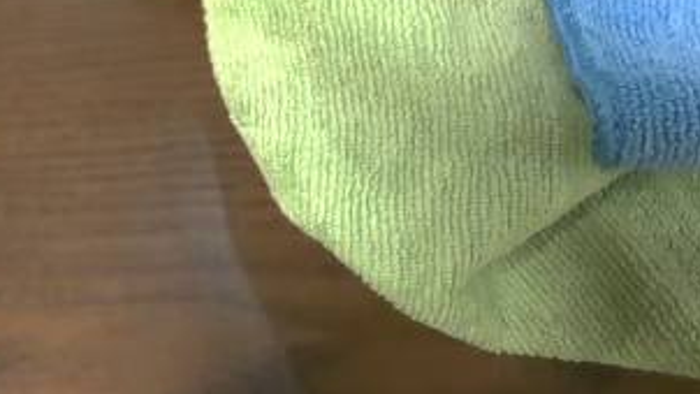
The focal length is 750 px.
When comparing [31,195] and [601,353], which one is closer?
[601,353]

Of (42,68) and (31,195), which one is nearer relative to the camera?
(31,195)

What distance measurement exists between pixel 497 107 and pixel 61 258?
11.7 centimetres

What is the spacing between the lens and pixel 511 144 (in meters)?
0.160

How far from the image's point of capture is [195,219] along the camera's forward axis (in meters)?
0.203

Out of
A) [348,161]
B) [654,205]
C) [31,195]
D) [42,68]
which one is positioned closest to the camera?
[348,161]

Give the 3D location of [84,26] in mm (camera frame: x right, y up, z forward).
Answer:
(-85, 54, 234)

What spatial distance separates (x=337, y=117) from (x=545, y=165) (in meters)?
0.045

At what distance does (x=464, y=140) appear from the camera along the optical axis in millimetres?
159

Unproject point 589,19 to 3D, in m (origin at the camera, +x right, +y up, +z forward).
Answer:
(0.053, 0.039, 0.177)

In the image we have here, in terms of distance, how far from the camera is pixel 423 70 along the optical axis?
0.530ft

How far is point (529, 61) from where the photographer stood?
0.556 feet

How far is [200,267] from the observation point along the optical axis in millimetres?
196

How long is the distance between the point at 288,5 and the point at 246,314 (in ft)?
0.250

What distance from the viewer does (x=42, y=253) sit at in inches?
7.66

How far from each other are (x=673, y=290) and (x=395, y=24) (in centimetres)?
8.5

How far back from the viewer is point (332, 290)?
0.639 ft

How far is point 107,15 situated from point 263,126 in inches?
3.90

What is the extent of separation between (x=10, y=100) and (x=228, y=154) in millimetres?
70

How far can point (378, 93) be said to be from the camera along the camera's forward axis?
165mm

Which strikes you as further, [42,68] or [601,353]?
[42,68]

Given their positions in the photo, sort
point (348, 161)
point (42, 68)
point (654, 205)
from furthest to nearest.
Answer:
point (42, 68), point (654, 205), point (348, 161)

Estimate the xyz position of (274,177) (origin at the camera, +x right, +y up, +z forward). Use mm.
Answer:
(-17, 4, 166)
